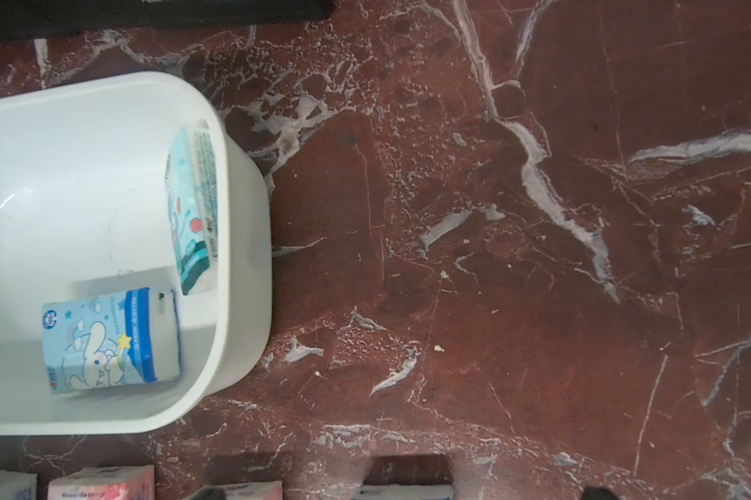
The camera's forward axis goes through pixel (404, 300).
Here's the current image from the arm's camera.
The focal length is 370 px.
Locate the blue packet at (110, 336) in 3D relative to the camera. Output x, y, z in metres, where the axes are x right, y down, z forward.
(-0.168, 0.022, 0.215)
